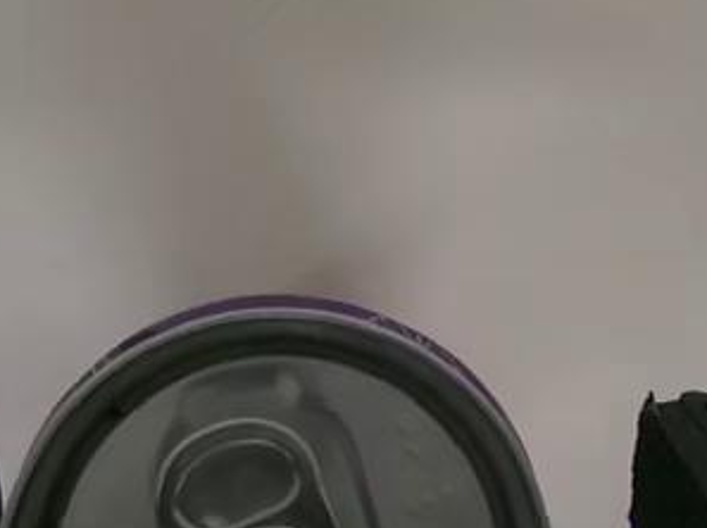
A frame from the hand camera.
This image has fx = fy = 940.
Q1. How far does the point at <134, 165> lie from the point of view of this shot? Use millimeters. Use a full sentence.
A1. The estimated depth of the point at <134, 165> from the camera is 240mm.

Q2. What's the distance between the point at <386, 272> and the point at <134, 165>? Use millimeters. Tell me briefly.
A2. Straight-line distance, the point at <386, 272> to the point at <134, 165>: 69mm.

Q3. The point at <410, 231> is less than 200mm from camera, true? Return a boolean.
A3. false

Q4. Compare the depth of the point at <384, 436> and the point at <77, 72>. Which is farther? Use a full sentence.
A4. Looking at the point at <384, 436> and the point at <77, 72>, the one further back is the point at <77, 72>.

